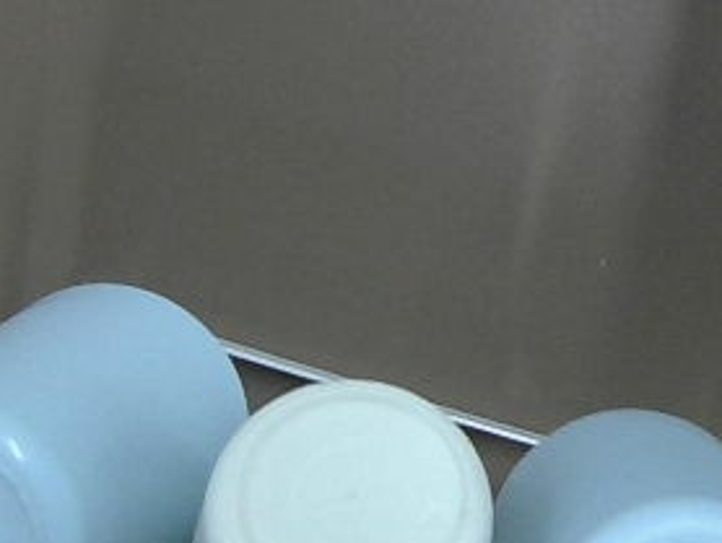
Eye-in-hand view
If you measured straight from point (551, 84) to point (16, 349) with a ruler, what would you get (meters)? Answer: Somewhere around 0.194m.
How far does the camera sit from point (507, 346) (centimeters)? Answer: 39.2cm, roughly.
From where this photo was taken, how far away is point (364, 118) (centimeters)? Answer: That's 39.6cm.
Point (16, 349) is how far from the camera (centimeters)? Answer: Around 27.6cm.
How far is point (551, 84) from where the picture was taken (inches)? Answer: Close to 15.3in.
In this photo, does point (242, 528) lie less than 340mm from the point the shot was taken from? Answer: Yes.
